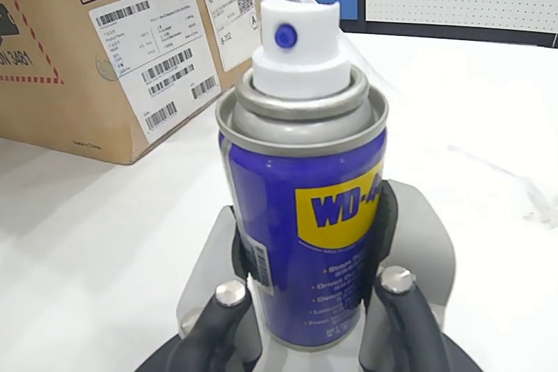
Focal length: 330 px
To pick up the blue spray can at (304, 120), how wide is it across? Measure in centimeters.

4.2

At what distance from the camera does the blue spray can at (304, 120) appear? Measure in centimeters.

7.9

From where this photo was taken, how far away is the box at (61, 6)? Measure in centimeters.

18.6

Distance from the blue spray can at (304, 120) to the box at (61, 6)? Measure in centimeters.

20.7

